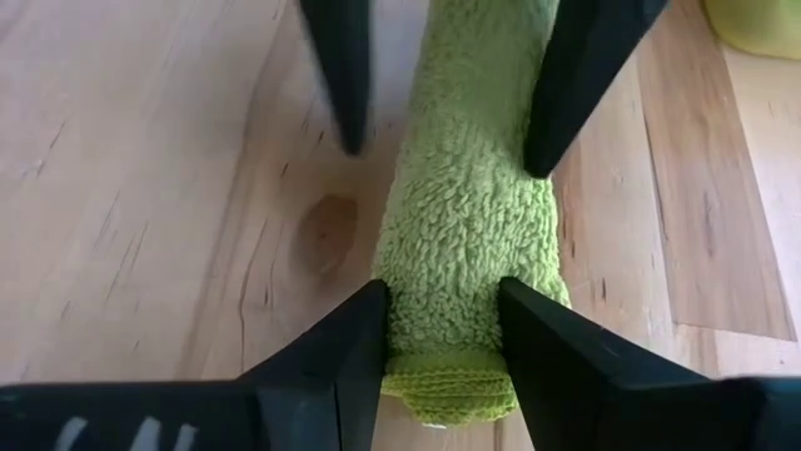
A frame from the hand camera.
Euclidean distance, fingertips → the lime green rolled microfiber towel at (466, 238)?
0.019 metres away.

